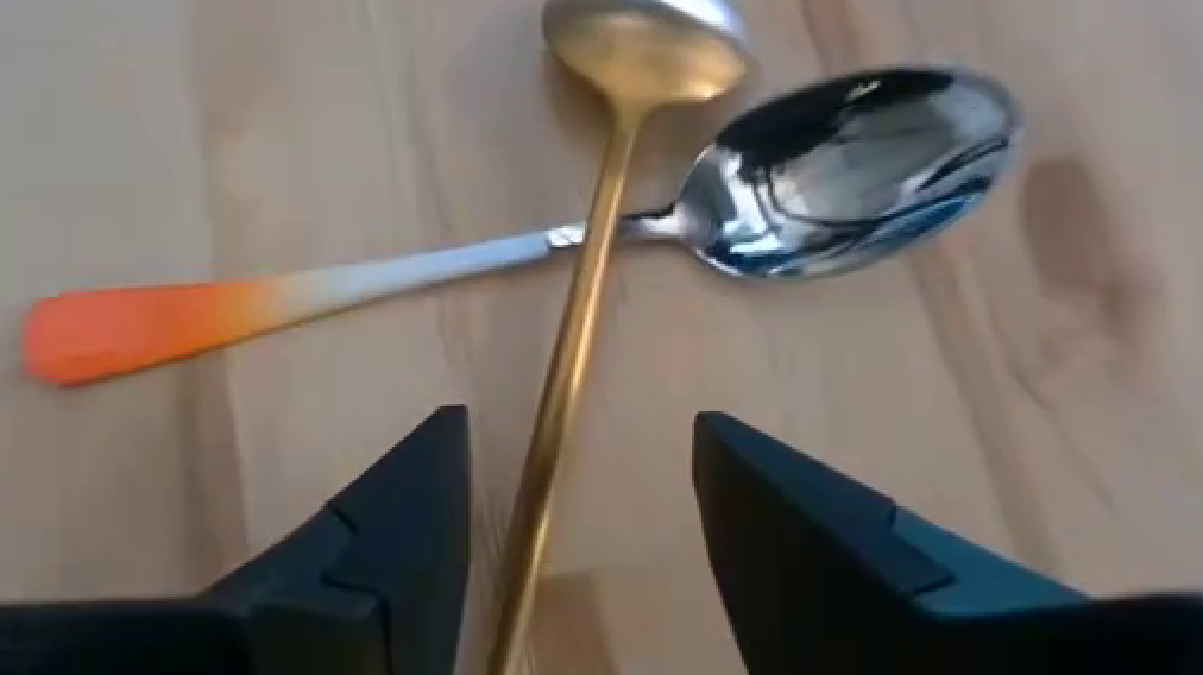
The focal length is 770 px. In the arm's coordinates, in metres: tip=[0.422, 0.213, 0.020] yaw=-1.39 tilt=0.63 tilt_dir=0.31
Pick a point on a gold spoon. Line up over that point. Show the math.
Gold spoon: at (640, 29)
Where the gripper would land: (606, 451)
Offset right in the image ≈ 0.009 m
Offset up in the image ≈ 0.076 m
Image right, in the arm's axes = (cos(yaw), sin(yaw)) = (cos(-1.39), sin(-1.39)) = (0.180, -0.984)
Image up, in the arm's axes = (-sin(yaw), cos(yaw)) = (0.984, 0.180)
Move = offset right × image right + offset up × image up = 0.009 × (0.180, -0.984) + 0.076 × (0.984, 0.180) = (0.076, 0.005) m
Target = tip + move = (0.422, 0.213) + (0.076, 0.005) = (0.498, 0.218) m
Length of the move = √(0.076² + 0.005²) = 0.076 m
Already lined up (within 0.02 m)? 0.076 ≥ 0.02, so no
